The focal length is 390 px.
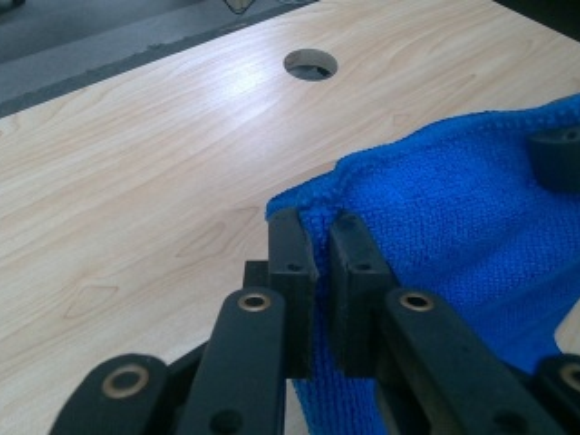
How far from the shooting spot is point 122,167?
27.4 cm

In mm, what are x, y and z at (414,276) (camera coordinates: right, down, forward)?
(33, 16, 105)

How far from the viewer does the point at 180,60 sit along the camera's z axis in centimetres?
35.1

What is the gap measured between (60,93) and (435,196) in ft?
4.437

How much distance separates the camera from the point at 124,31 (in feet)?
4.541

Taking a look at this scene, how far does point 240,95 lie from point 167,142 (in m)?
0.077

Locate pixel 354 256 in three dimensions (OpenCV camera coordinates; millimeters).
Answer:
(13, 8, 81)

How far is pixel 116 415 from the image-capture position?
50 millimetres

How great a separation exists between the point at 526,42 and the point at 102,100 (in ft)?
1.341

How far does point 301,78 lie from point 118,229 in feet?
0.669

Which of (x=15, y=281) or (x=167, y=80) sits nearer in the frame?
(x=15, y=281)

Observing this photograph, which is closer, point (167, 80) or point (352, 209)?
point (352, 209)

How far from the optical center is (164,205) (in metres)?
0.258

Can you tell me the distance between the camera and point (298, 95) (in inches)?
13.07

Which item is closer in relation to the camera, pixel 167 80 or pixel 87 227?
pixel 87 227

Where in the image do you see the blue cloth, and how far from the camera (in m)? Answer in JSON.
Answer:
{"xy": [468, 207], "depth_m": 0.110}

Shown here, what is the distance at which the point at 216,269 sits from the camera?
23.4 centimetres

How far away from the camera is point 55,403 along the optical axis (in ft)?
0.610
